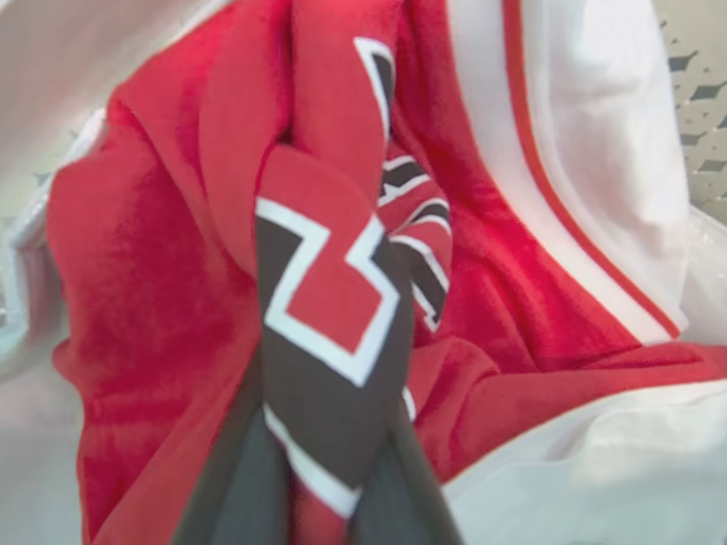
1. How far does the spot at pixel x=43, y=116 lie from the point of view of this shot? Reply in plain English.
The spot at pixel x=43, y=116 appears at a camera distance of 18.8 centimetres.
2. I'd like the distance from the camera to the spot at pixel x=722, y=100. Reply in plain English.
The camera sees the spot at pixel x=722, y=100 at a depth of 14.0 centimetres.
3. Which is the more faraway one, the spot at pixel x=3, y=73 or the spot at pixel x=689, y=99? Reply in plain English.
Looking at the spot at pixel x=3, y=73 and the spot at pixel x=689, y=99, the one further back is the spot at pixel x=3, y=73.
4. How far are the spot at pixel x=48, y=103 and the spot at pixel x=689, y=99 from each other? Reply in plain English.
The distance separating the spot at pixel x=48, y=103 and the spot at pixel x=689, y=99 is roughly 23.9 centimetres.
5. Let me check the distance from the spot at pixel x=3, y=73 to the spot at pixel x=43, y=116. Reply in plain English.
The estimated distance from the spot at pixel x=43, y=116 to the spot at pixel x=3, y=73 is 2.6 centimetres.
